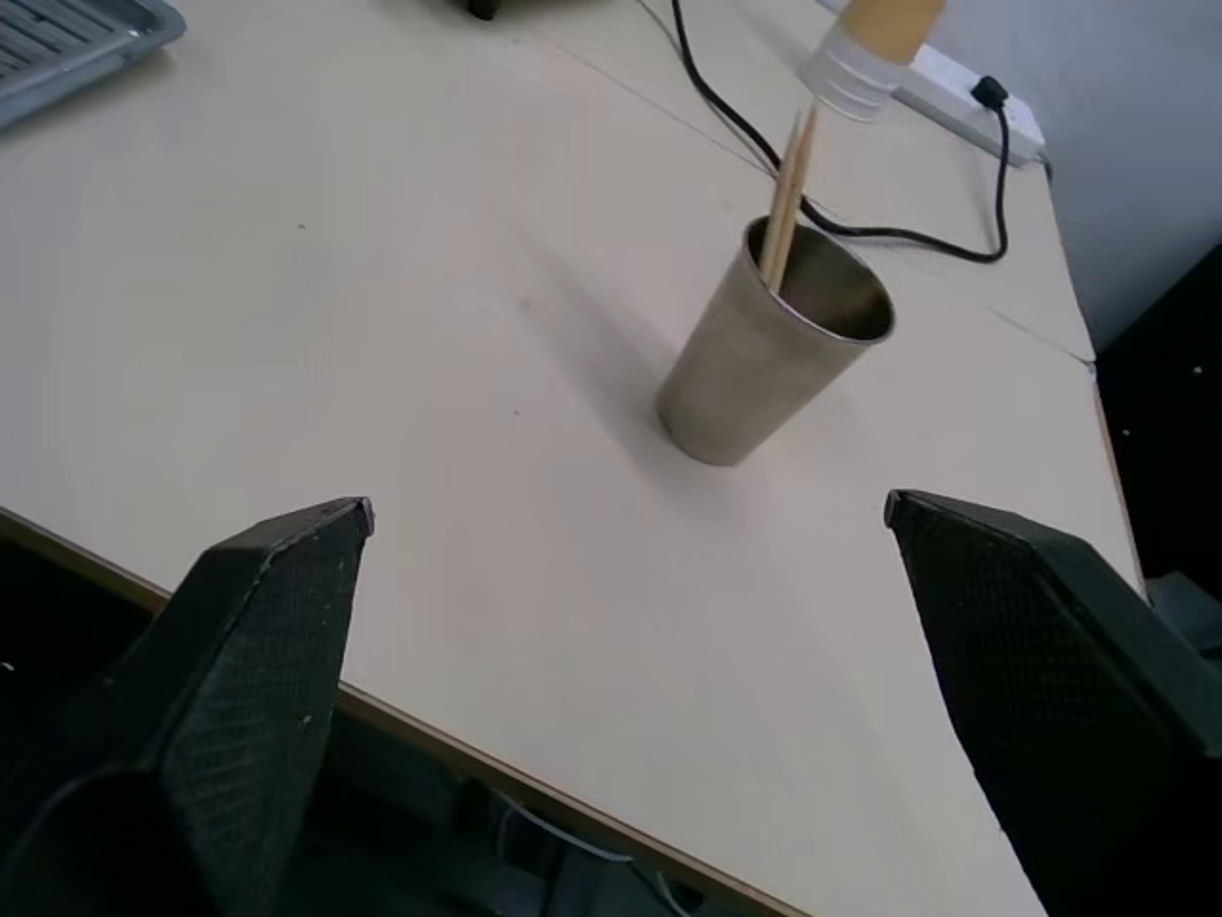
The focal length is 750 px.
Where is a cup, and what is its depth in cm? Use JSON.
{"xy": [760, 352], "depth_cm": 25.3}
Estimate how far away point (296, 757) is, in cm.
7.6
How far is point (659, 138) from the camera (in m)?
0.446
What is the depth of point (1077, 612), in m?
0.066
